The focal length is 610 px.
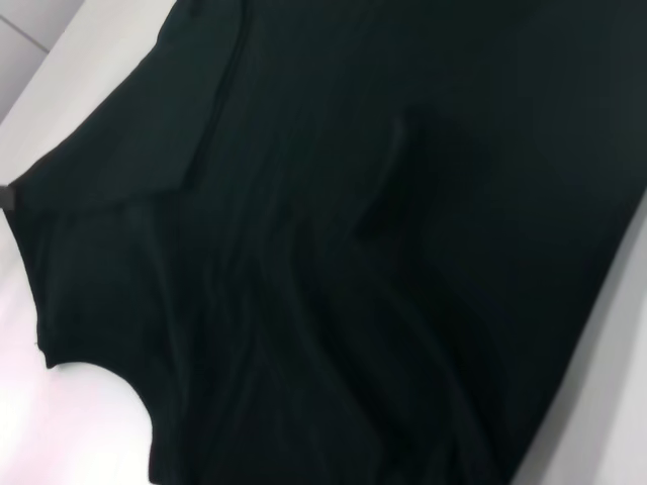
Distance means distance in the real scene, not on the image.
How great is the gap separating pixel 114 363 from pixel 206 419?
0.101 metres

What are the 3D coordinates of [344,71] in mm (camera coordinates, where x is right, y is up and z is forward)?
(9, 107, 379)

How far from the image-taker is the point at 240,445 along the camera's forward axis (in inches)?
12.30

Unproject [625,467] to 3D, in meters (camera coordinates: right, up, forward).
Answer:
(0.110, -0.083, 0.229)

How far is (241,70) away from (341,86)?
10.8cm

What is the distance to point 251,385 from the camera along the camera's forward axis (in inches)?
12.65

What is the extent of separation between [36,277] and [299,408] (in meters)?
0.297

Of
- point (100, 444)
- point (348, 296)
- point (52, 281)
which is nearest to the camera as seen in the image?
point (348, 296)

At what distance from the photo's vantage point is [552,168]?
279 mm

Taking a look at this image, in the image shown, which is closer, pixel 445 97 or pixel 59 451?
pixel 445 97

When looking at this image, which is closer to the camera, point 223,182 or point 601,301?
point 601,301

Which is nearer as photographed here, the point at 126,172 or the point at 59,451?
the point at 59,451

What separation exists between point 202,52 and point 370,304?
0.970 ft

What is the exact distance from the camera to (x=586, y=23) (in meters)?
0.299

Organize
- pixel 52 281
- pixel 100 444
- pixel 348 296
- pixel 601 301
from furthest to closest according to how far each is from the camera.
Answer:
pixel 52 281 → pixel 100 444 → pixel 348 296 → pixel 601 301

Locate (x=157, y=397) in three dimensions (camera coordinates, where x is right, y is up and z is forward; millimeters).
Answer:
(-100, -89, 358)

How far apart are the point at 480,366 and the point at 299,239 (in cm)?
12.5

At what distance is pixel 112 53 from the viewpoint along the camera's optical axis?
0.625 metres

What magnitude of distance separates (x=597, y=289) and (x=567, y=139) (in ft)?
0.232

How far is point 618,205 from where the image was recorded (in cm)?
25.9

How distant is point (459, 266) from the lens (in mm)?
286

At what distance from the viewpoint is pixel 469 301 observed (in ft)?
0.907

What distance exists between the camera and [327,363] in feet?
0.969
